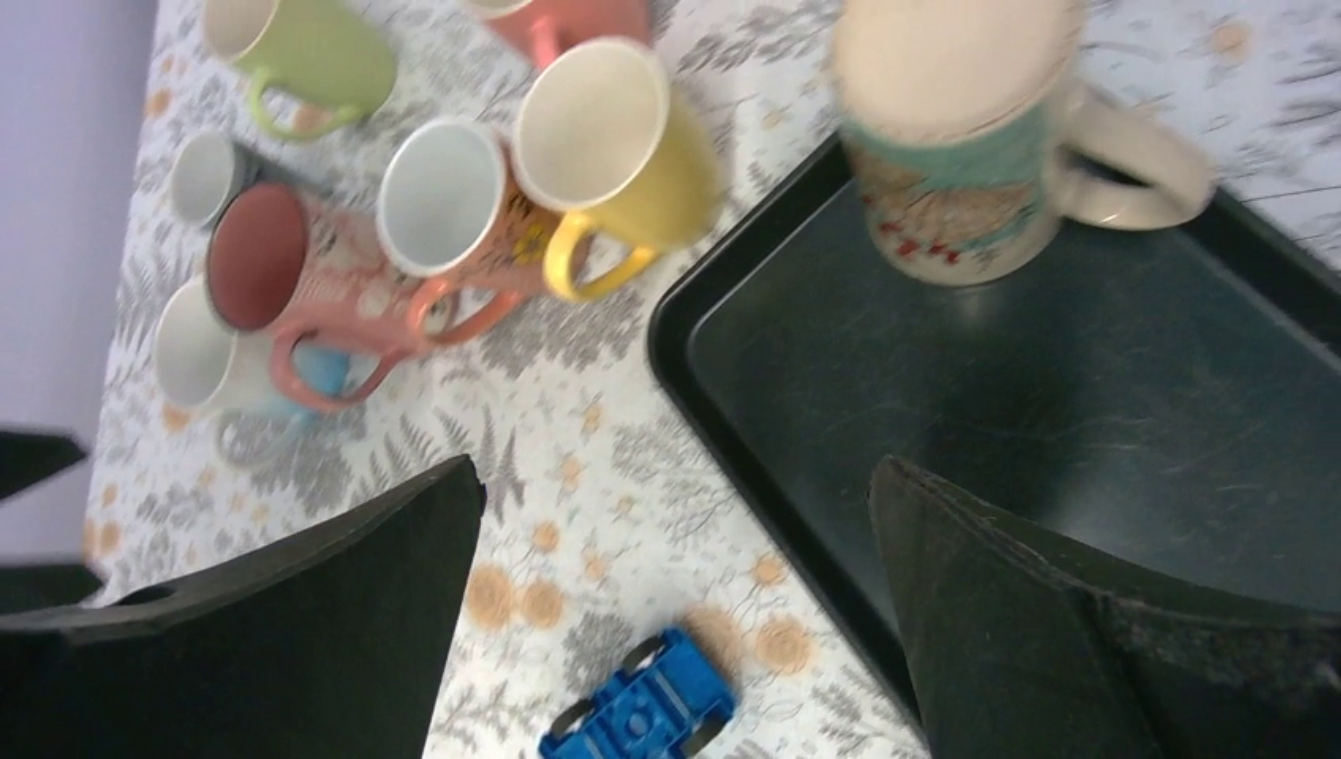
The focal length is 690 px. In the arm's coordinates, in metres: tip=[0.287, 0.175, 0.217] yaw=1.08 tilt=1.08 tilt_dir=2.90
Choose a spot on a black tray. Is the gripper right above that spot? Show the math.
Black tray: at (1110, 386)
Spot straight below the gripper: (858, 480)
Error right in the picture ≈ 0.111 m
Error up in the picture ≈ 0.040 m
Picture right, in the arm's axes = (cos(yaw), sin(yaw)) = (cos(1.08), sin(1.08)) = (0.471, 0.882)
Picture up, in the arm's axes = (-sin(yaw), cos(yaw)) = (-0.882, 0.471)
Move = error right * picture right + error up * picture up = 0.111 * (0.471, 0.882) + 0.040 * (-0.882, 0.471) = (0.017, 0.117) m
Goal = tip + move = (0.287, 0.175) + (0.017, 0.117) = (0.304, 0.292) m
Length of the move = sqrt(0.017^2 + 0.117^2) = 0.118 m
Lined up (within 0.02 m)? 0.118 >= 0.02, so no
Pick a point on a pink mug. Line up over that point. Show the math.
Pink mug: at (304, 283)
Spot straight below the gripper: (858, 480)
Error right in the picture ≈ -0.259 m
Error up in the picture ≈ 0.103 m
Picture right, in the arm's axes = (cos(yaw), sin(yaw)) = (cos(1.08), sin(1.08)) = (0.471, 0.882)
Picture up, in the arm's axes = (-sin(yaw), cos(yaw)) = (-0.882, 0.471)
Move = error right * picture right + error up * picture up = -0.259 * (0.471, 0.882) + 0.103 * (-0.882, 0.471) = (-0.213, -0.180) m
Goal = tip + move = (0.287, 0.175) + (-0.213, -0.180) = (0.074, -0.005) m
Length of the move = sqrt((-0.213)^2 + (-0.180)^2) = 0.279 m
Already lined up (within 0.02 m)? 0.279 >= 0.02, so no
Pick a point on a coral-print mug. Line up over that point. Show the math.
Coral-print mug: at (970, 125)
Spot straight below the gripper: (858, 480)
Error right in the picture ≈ 0.063 m
Error up in the picture ≈ 0.104 m
Picture right, in the arm's axes = (cos(yaw), sin(yaw)) = (cos(1.08), sin(1.08)) = (0.471, 0.882)
Picture up, in the arm's axes = (-sin(yaw), cos(yaw)) = (-0.882, 0.471)
Move = error right * picture right + error up * picture up = 0.063 * (0.471, 0.882) + 0.104 * (-0.882, 0.471) = (-0.062, 0.105) m
Goal = tip + move = (0.287, 0.175) + (-0.062, 0.105) = (0.225, 0.280) m
Length of the move = sqrt((-0.062)^2 + 0.105^2) = 0.122 m
Already lined up (within 0.02 m)? 0.122 >= 0.02, so no
